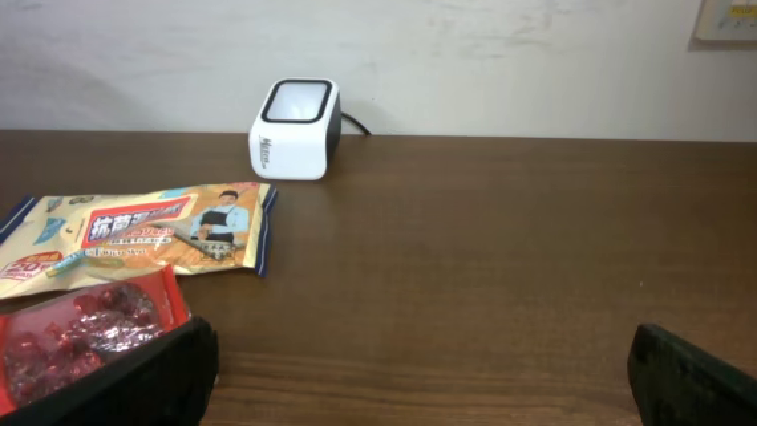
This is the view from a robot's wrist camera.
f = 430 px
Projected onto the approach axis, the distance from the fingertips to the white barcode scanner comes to 39.9 centimeters.
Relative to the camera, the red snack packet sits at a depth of 25.3 centimeters.
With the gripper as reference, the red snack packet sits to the left.
